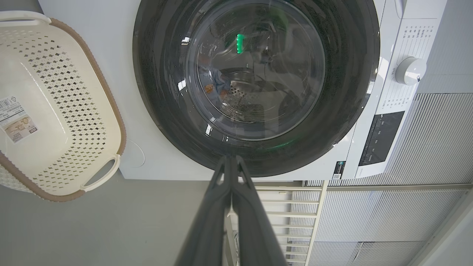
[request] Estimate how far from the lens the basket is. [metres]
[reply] 0.412 m
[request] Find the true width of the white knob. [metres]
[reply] 0.048 m
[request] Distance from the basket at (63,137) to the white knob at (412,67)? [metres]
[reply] 0.752 m
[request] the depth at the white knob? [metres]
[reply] 0.316 m
